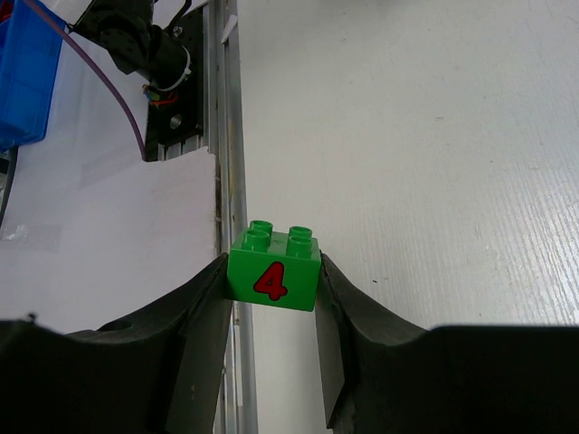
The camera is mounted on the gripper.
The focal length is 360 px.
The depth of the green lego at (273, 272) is 12.3 cm.
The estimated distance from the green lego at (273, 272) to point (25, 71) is 75.3 cm.
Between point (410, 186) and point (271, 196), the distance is 13.9 cm.
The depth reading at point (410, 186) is 30.1 cm.
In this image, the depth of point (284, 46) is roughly 41.3 cm.
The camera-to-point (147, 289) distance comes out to 42.0 cm.
